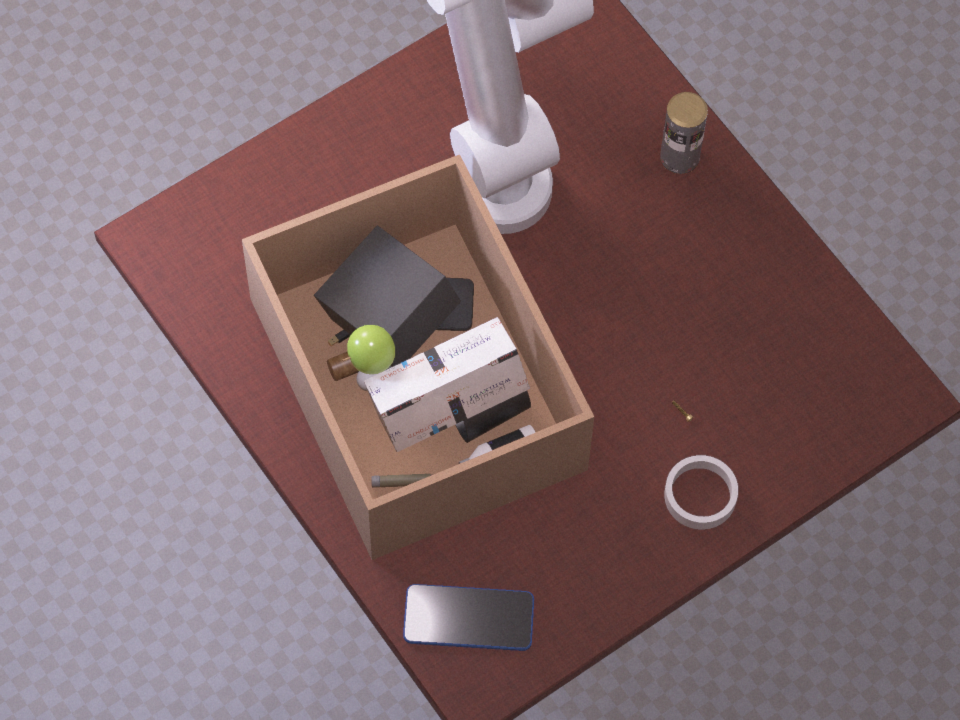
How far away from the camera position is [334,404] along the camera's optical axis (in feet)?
11.545

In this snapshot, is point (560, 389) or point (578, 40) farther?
point (578, 40)

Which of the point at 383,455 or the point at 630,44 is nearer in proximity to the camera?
the point at 383,455

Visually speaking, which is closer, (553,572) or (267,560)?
(553,572)

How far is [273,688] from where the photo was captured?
4123 millimetres

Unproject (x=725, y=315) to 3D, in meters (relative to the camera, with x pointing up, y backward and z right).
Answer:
(0.058, -3.582, 0.322)

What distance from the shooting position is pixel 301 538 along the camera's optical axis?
13.862 ft

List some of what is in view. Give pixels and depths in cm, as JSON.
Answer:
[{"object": "phone", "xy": [468, 617], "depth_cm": 339.4}]

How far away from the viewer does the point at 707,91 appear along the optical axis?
4.569 metres

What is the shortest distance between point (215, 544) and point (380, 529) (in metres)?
0.916

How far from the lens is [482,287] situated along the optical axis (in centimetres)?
359.2

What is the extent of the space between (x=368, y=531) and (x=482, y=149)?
0.516 m

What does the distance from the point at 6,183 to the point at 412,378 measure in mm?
1337

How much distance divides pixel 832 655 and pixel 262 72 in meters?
1.360

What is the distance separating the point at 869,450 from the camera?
3.503m

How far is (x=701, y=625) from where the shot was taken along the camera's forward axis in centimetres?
417.3

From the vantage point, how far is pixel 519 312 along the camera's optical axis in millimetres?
3461

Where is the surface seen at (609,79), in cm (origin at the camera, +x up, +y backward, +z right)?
(38.3, -373.0, 17.7)
